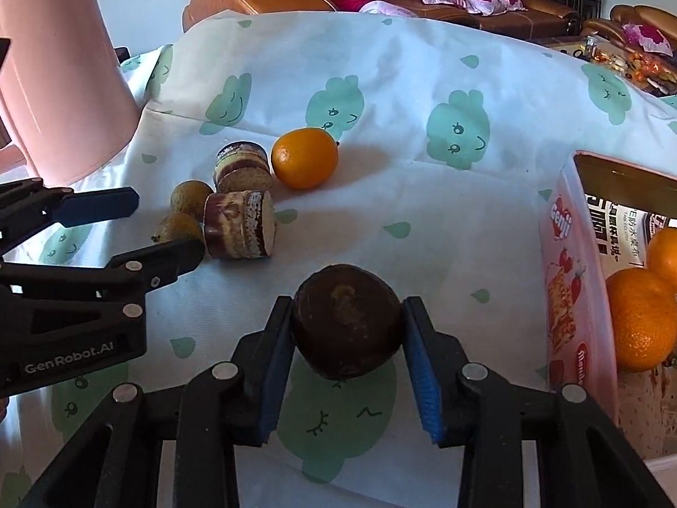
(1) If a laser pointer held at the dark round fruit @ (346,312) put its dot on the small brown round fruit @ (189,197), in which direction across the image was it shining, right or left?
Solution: Left
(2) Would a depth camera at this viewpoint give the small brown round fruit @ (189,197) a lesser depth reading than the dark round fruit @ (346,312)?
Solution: No
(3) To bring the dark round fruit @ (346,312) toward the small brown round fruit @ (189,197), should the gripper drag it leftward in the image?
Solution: Yes
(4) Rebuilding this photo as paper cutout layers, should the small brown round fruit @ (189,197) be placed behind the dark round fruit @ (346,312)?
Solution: Yes
